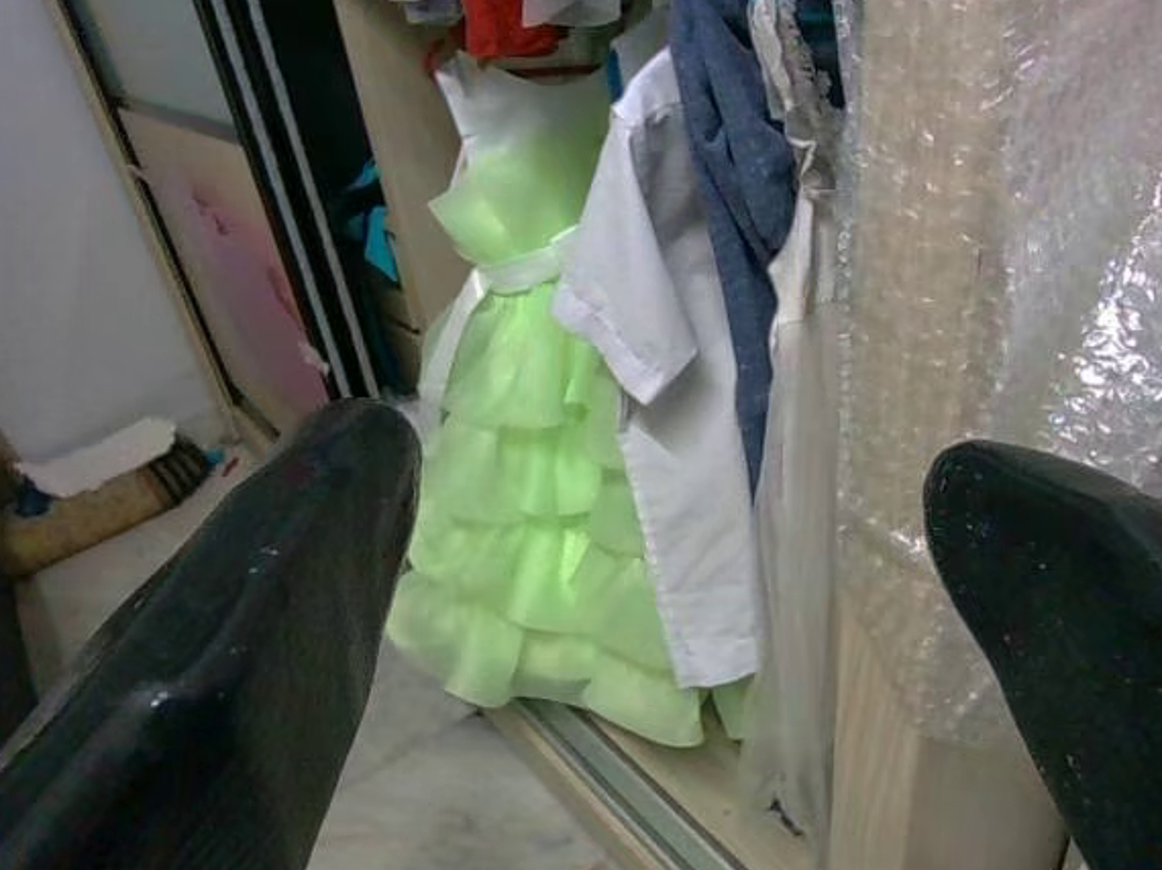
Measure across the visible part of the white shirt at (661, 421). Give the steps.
True size ≈ 42.4 cm
Edges: (604, 147), (717, 683)
Apparent size = √((717 − 604)² + (683 − 147)²) = 548 px
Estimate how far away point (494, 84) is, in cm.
69.5
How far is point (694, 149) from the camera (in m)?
0.55
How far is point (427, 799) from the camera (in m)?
0.94
